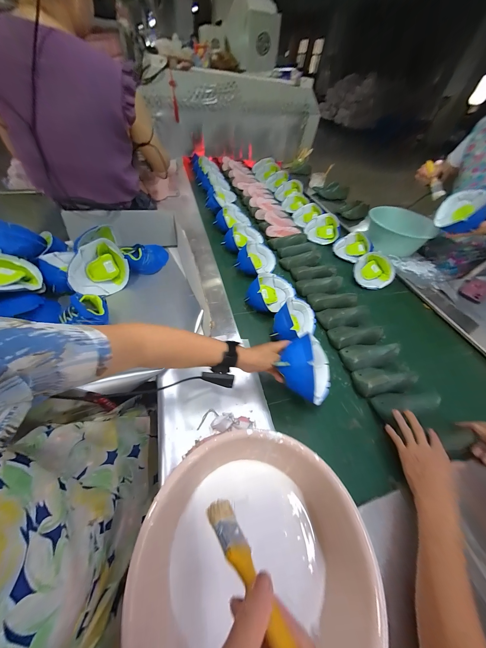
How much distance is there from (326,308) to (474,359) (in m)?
0.498

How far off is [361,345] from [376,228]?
0.767 metres

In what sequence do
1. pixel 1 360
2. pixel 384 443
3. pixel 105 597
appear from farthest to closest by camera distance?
pixel 384 443 > pixel 105 597 > pixel 1 360

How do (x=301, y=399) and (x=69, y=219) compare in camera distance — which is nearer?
(x=301, y=399)

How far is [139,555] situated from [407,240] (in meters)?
1.396

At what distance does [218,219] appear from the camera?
3.488ft

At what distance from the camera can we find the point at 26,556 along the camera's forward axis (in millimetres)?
184

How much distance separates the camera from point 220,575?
35.1cm

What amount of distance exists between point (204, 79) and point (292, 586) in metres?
2.197

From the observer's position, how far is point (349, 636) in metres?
0.263

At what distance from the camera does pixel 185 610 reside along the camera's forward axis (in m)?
0.319

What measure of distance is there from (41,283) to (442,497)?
3.484 ft

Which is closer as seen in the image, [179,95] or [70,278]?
[70,278]

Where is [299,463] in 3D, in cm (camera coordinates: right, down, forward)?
(9.7, 24.0, 36.8)

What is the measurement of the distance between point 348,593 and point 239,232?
1068mm

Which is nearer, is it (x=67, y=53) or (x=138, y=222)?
(x=67, y=53)

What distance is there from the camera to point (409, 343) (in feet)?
2.526

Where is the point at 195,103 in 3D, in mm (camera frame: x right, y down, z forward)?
(-308, -1442, 1403)

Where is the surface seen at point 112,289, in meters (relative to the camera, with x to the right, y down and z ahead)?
(-0.422, -0.113, 0.695)

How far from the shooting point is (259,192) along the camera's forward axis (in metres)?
1.327

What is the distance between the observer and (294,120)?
5.378ft

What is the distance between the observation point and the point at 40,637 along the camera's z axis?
0.179 meters

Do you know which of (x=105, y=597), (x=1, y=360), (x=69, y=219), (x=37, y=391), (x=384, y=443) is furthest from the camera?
(x=69, y=219)
